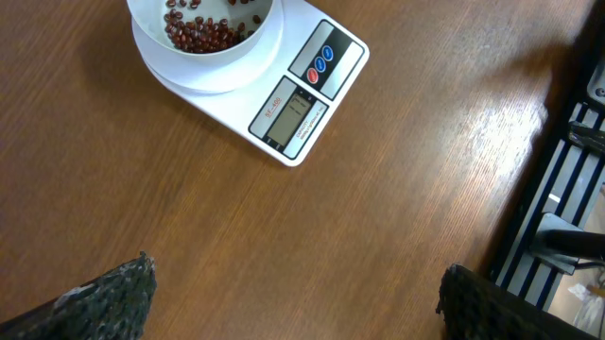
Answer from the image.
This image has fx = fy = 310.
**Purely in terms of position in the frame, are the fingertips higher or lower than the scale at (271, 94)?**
lower

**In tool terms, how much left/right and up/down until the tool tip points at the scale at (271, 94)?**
3.1 centimeters to the left and 0.5 centimeters up

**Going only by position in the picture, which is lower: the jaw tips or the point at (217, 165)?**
the jaw tips

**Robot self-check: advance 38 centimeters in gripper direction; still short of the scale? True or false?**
false

